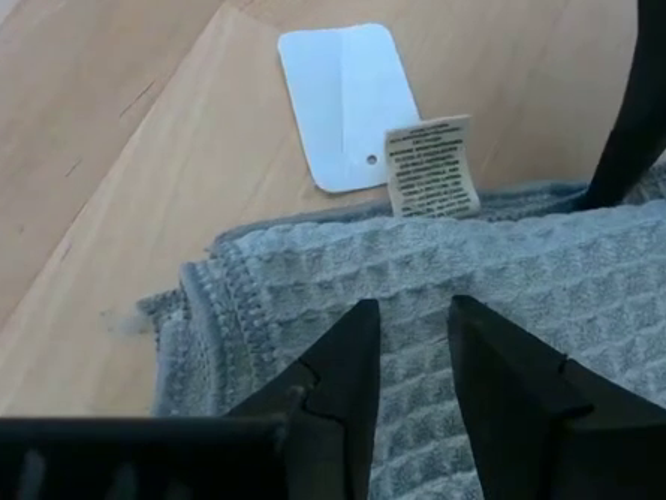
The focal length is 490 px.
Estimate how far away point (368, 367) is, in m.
0.078
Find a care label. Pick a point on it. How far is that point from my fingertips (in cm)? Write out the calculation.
Where the fingertips would meet: at (408, 320), depth ≈ 11.0 cm
Care label: at (430, 168), depth ≈ 14.0 cm
Ahead = object depth − fingertip depth = 14.0 − 11.0 = 3.0 cm
Right of the fingertips ≈ 0.9 cm
Down from the fingertips ≈ -3.9 cm
Distance = √(ahead² + right² + down²) = √(3.0² + 0.9² + (-3.9)²) = 5.0 cm
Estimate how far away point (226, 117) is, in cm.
13.6
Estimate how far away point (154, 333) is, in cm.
12.2
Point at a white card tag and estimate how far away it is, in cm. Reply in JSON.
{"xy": [344, 104], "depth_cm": 14.2}
